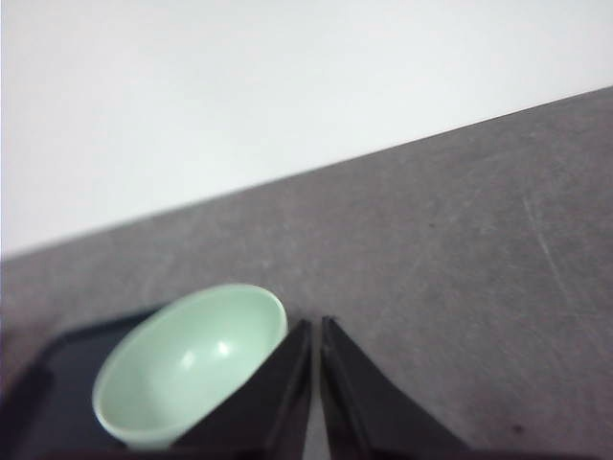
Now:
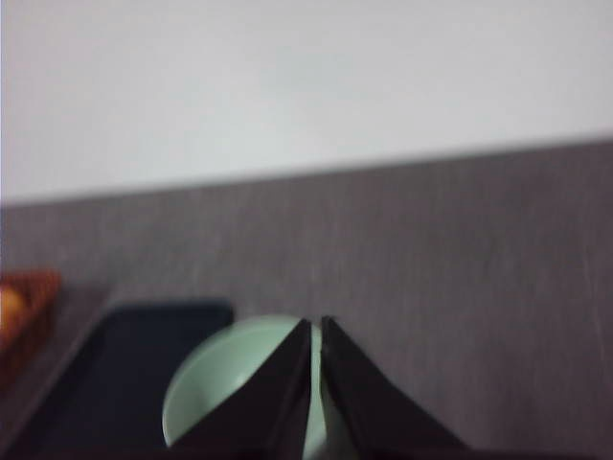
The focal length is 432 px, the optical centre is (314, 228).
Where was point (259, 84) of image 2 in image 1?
[195, 106]
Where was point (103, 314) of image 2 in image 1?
[48, 342]
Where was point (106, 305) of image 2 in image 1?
[52, 334]
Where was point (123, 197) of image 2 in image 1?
[74, 244]
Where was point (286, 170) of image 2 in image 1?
[237, 188]
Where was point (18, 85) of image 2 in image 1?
out of view
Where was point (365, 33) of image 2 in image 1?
[287, 41]
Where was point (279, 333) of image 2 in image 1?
[225, 307]
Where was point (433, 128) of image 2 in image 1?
[370, 124]
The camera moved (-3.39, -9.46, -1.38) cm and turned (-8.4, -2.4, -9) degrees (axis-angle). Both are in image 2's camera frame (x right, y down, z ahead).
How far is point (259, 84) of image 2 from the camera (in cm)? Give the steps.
Match in image 1: (195, 106)
Lens distortion: small
Corrected for the turn = (195, 106) rotated by (8.4, 2.4, 9) degrees = (235, 19)
Disparity in y = 19 − 84 = -65 px
Pixels from centre = 19 − 228 = -209 px
Depth = (focal length × move down − pixels from centre × move ahead) / disparity = (432 × (-9.46) − (-209) × (-1.38)) / (-65) = (-4086.72 − 288.42) / (-65) = -4375.14 / (-65) = 67.3 cm
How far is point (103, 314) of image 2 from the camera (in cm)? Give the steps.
Match in image 1: (48, 342)
Lens distortion: small
Corrected for the turn = (48, 342) rotated by (8.4, 2.4, 9) degrees = (68, 235)
Disparity in y = 235 − 314 = -79 px
Pixels from centre = 235 − 228 = 7 px
Depth = (focal length × move down − pixels from centre × move ahead) / disparity = (432 × (-9.46) − 7 × (-1.38)) / (-79) = (-4086.72 − (-9.66)) / (-79) = -4077.06 / (-79) = 51.6 cm
